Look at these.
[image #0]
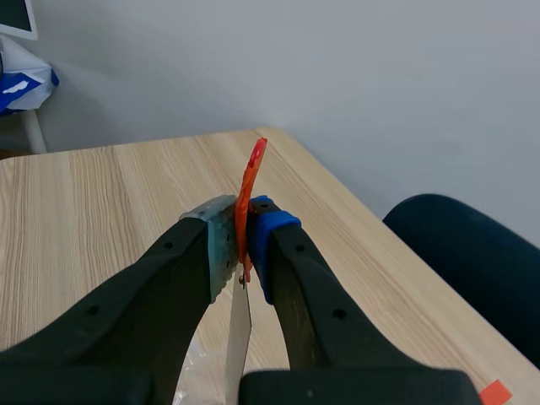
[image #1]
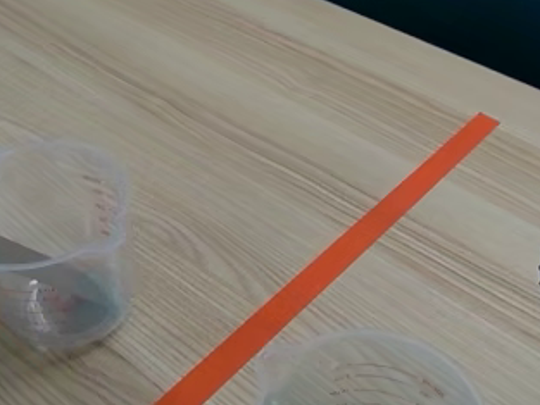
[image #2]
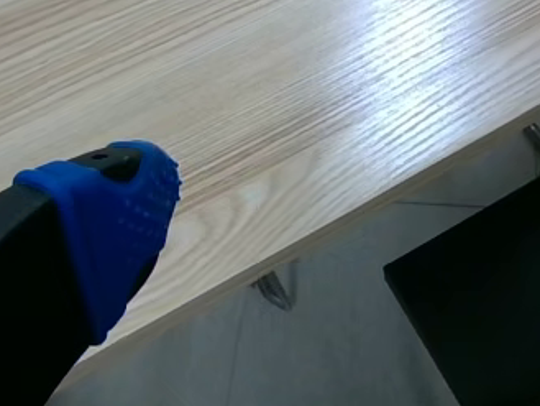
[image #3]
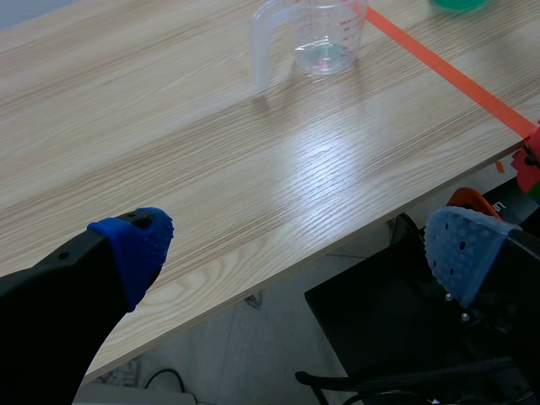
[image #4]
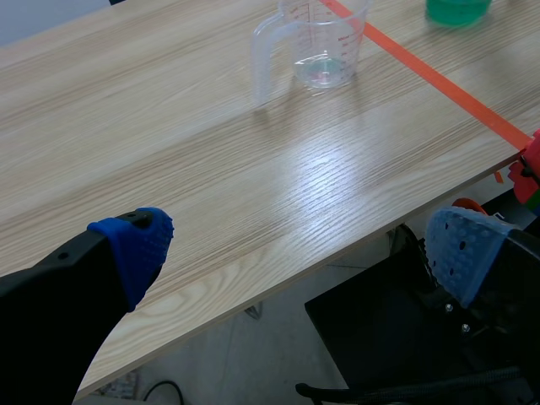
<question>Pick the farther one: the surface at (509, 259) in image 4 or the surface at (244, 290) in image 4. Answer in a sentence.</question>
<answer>The farther one is the surface at (244, 290) in image 4.</answer>
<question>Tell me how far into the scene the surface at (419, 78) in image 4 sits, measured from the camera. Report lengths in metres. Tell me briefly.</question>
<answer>Close to 0.375 m.</answer>
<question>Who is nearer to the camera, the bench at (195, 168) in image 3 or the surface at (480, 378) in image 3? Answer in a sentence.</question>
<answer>The bench at (195, 168) in image 3 is closer to the camera.</answer>
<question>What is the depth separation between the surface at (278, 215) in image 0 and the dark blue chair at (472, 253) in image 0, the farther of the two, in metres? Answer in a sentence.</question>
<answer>The gap is 0.409 m.</answer>
